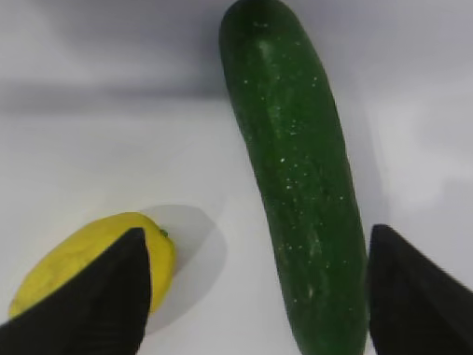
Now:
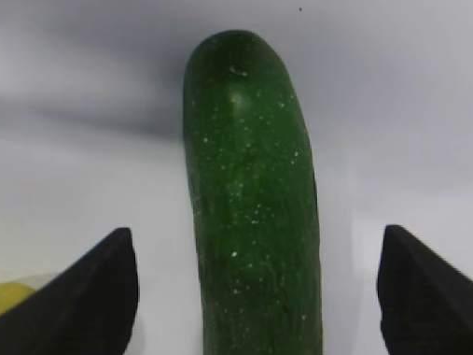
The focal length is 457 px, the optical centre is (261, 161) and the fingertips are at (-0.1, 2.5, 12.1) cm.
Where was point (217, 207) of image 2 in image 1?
[263, 128]
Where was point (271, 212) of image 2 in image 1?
[304, 124]
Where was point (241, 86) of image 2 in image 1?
[264, 35]
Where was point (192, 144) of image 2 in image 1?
[236, 88]
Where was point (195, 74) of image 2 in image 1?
[228, 34]
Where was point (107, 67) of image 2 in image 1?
[157, 46]
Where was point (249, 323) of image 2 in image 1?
[302, 208]
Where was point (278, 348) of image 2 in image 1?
[327, 222]
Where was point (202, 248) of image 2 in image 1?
[257, 164]
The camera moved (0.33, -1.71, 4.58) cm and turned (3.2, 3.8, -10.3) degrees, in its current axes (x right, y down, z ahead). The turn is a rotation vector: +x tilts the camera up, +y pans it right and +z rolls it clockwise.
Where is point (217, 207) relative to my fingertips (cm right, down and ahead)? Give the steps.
Match in image 1: (263, 128)
Lens distortion: small
Corrected for the turn = (263, 128) rotated by (-3.2, -3.8, 10.3) degrees = (236, 152)
Shift in y = 152 − 207 = -55 px
Pixels from centre = 152 − 161 = -9 px
Depth = (focal length × move down − pixels from centre × move ahead) / shift = (457 × (-1.71) − (-9) × 4.58) / (-55) = (-781.47 − (-41.22)) / (-55) = -740.25 / (-55) = 13.5 cm
Right of the camera = (x − centre x) × depth / focal length = (217 − 261) × 13.5 / 457 = -1.3 cm
Down from the camera = (y − centre y) × depth / focal length = (207 − 161) × 13.5 / 457 = 1.4 cm
Offset = (right, down, depth) − fingertips = (-1.3, 1.4, 13.5) − (-0.1, 2.5, 12.1) = (-1.2, -1.1, 1.4) cm
Between the fingers? no
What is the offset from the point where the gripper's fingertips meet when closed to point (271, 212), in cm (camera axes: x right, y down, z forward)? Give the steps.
Match in image 1: (304, 124)
Lens distortion: small
Corrected for the turn = (304, 124) rotated by (-3.2, -3.8, 10.3) degrees = (277, 155)
Shift in y = 155 − 212 = -57 px
Pixels from centre = 155 − 161 = -6 px
Depth = (focal length × move down − pixels from centre × move ahead) / shift = (457 × (-1.71) − (-6) × 4.58) / (-57) = (-781.47 − (-27.48)) / (-57) = -753.99 / (-57) = 13.2 cm
Right of the camera = (x − centre x) × depth / focal length = (271 − 261) × 13.2 / 457 = 0.3 cm
Down from the camera = (y − centre y) × depth / focal length = (212 − 161) × 13.2 / 457 = 1.5 cm
Offset = (right, down, depth) − fingertips = (0.3, 1.5, 13.2) − (-0.1, 2.5, 12.1) = (0.4, -1.0, 1.1) cm
Between the fingers? maybe
